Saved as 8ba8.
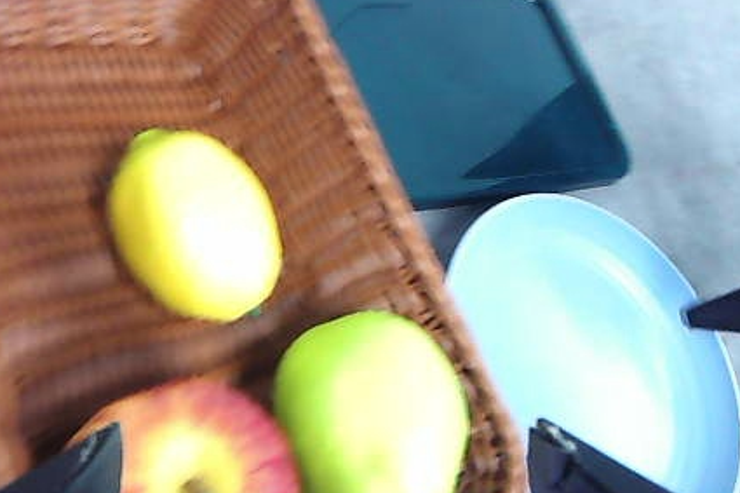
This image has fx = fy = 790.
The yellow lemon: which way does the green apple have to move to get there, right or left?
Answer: left
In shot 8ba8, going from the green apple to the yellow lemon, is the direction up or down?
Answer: up
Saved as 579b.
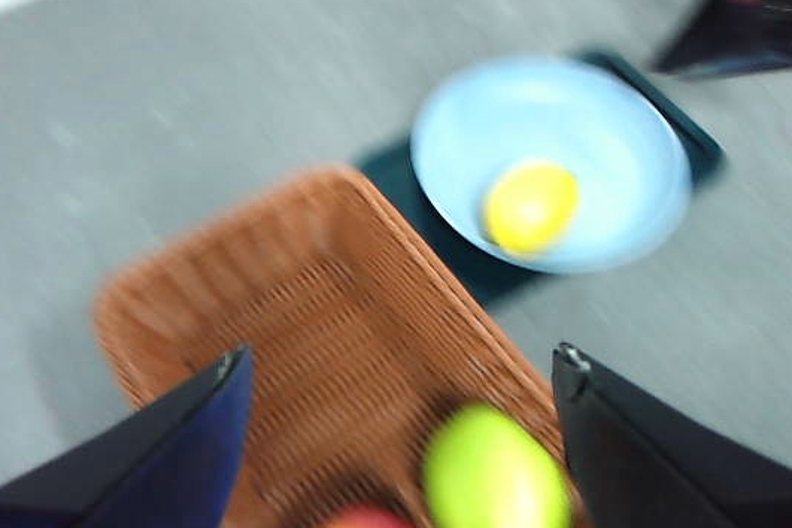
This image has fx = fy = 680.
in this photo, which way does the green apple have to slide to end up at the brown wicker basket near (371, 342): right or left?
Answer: left
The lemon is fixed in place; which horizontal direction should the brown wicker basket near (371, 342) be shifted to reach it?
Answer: right
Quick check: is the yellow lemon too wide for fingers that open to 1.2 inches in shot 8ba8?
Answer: yes
